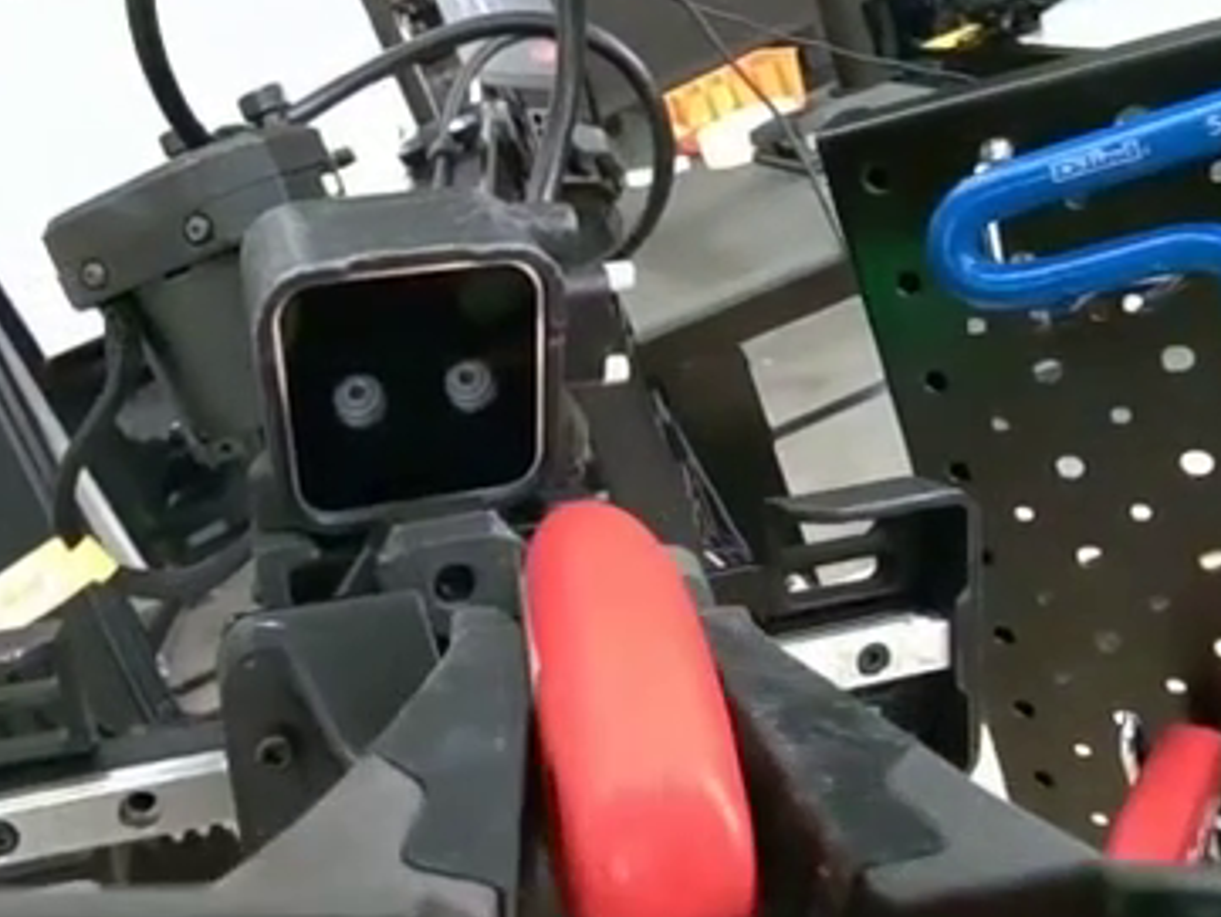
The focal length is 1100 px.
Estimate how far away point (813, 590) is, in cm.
19.3
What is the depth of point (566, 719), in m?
0.080
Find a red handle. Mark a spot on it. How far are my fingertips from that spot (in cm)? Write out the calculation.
Where the fingertips would meet: pixel (606, 657), depth ≈ 10.9 cm
Red handle: pixel (657, 861), depth ≈ 6.9 cm
Forward = object depth - fingertip depth = 6.9 - 10.9 = -4.0 cm
Right of the fingertips ≈ -0.1 cm
Down from the fingertips ≈ 0.6 cm
Total distance = sqrt(forward^2 + right^2 + down^2) = sqrt((-4.0)^2 + (-0.1)^2 + 0.6^2) = 4.0 cm
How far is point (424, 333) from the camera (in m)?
0.174
